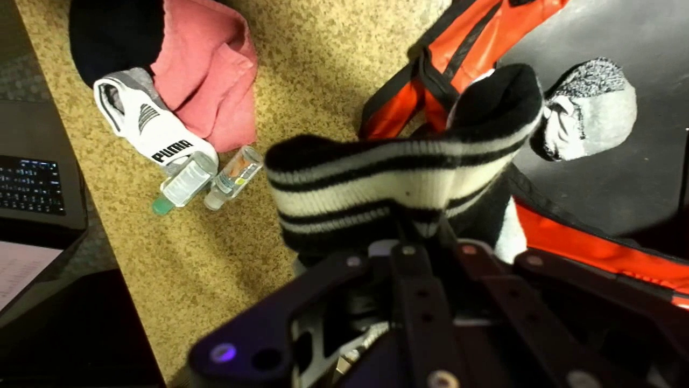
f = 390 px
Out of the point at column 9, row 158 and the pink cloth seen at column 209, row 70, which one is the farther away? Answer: Looks like the point at column 9, row 158.
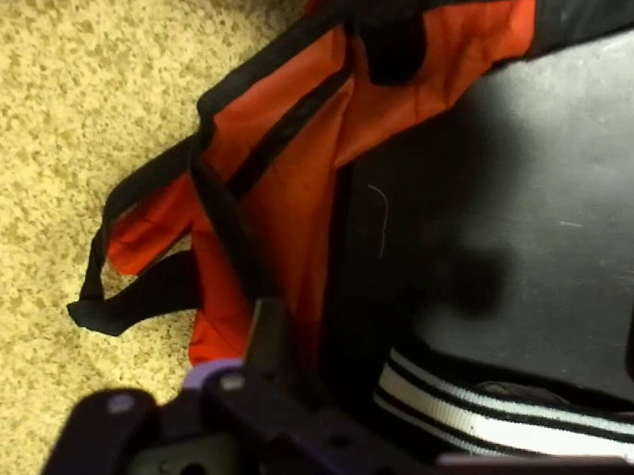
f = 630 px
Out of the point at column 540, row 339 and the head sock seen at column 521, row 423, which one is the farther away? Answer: Looks like the point at column 540, row 339.
